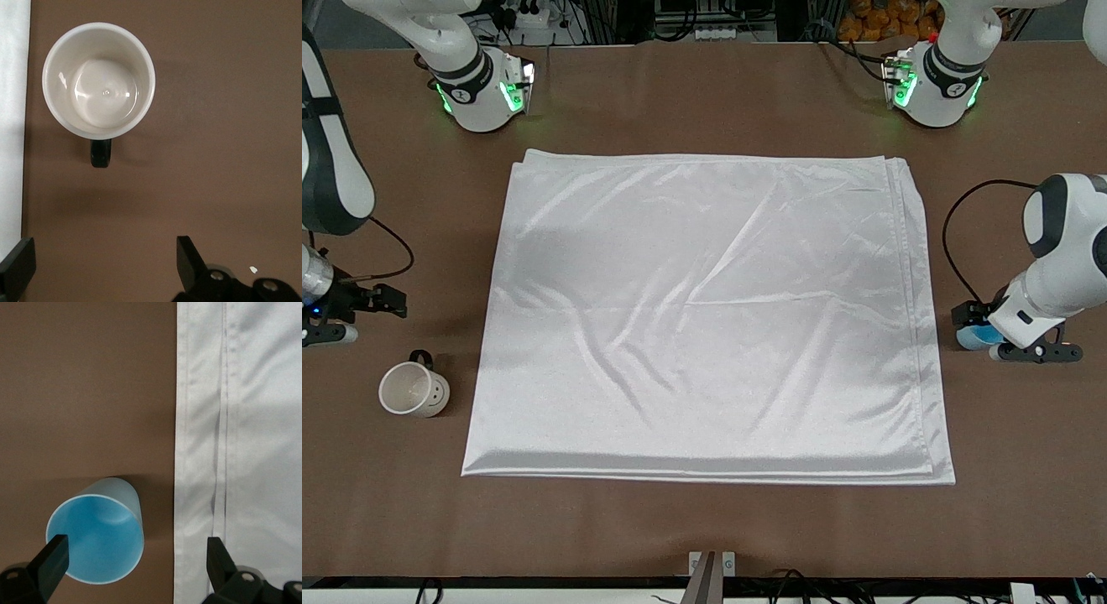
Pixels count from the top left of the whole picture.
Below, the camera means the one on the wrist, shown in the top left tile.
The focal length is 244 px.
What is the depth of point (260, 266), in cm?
31.1
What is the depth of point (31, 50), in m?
0.281
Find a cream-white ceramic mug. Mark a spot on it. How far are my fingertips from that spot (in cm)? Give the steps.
Where the fingertips would meet: pixel (106, 240), depth ≈ 16.4 cm
Cream-white ceramic mug: pixel (98, 81), depth ≈ 28.3 cm
Ahead = object depth - fingertip depth = 28.3 - 16.4 = 11.9 cm
Right of the fingertips ≈ -1.7 cm
Down from the fingertips ≈ -14.2 cm
Total distance = √(ahead² + right² + down²) = √(11.9² + (-1.7)² + (-14.2)²) = 18.6 cm
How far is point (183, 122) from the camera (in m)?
0.288
